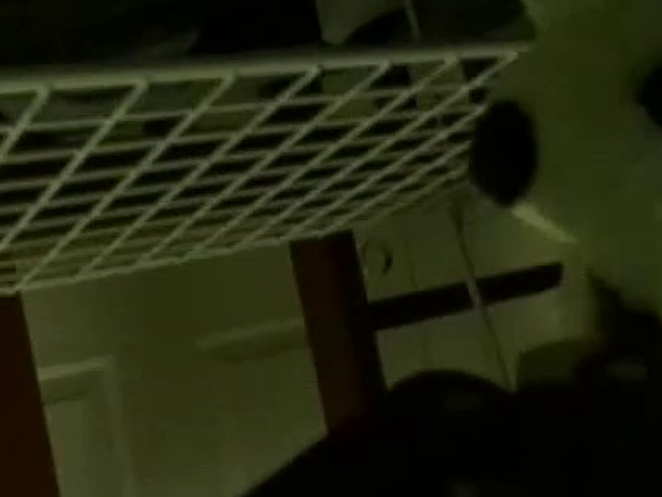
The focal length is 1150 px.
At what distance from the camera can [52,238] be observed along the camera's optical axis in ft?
1.592

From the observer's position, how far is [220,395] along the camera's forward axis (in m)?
1.784

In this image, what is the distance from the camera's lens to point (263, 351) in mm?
1816

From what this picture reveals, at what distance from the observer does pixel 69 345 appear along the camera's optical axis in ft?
5.552

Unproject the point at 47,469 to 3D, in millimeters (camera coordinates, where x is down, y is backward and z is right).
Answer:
(134, -740, -169)

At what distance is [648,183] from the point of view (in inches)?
5.27

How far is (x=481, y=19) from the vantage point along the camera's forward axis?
2.535ft

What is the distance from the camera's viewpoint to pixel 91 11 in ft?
2.012

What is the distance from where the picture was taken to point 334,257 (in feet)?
3.194

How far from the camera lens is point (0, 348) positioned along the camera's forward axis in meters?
0.732
